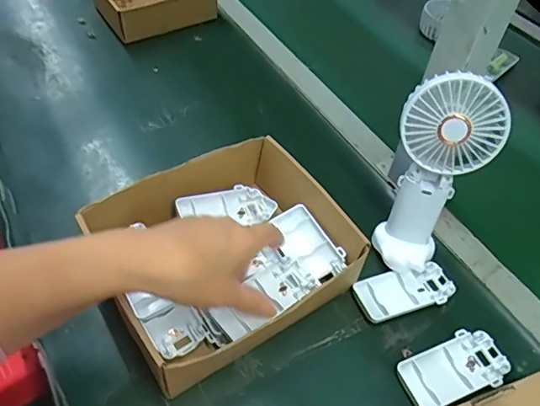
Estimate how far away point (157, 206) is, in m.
0.425
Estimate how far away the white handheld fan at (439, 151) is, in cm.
44.3
